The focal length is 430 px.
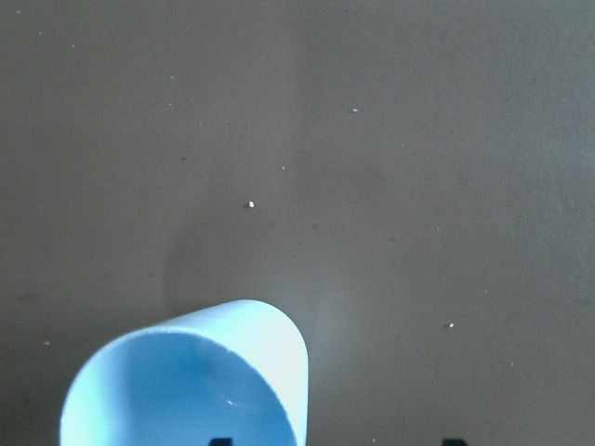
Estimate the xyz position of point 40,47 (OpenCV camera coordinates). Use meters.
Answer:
(-0.133, -0.089, 0.220)

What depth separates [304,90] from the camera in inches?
7.89

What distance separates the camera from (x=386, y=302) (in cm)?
19.9

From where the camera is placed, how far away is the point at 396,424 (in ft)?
0.66

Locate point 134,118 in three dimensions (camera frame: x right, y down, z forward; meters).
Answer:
(-0.082, -0.051, 0.214)

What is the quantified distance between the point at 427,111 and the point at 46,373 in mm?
235

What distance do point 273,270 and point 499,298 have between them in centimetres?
10.3

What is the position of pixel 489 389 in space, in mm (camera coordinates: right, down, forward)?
(86, 76, 194)

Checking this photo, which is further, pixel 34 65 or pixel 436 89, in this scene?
pixel 34 65

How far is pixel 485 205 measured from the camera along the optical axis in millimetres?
191

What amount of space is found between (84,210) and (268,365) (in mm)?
143

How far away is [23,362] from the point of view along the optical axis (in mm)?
230

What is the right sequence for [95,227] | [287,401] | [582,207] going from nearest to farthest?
[287,401] → [582,207] → [95,227]

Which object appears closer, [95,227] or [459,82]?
[459,82]

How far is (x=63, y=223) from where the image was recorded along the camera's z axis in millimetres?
223

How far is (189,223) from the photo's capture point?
212mm

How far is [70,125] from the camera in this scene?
0.720 ft

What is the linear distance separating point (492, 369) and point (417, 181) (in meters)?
0.09

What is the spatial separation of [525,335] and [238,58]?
18.3 centimetres

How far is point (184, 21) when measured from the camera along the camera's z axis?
0.681 ft

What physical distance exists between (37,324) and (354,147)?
19.0 centimetres

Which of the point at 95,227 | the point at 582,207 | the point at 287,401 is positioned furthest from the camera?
the point at 95,227
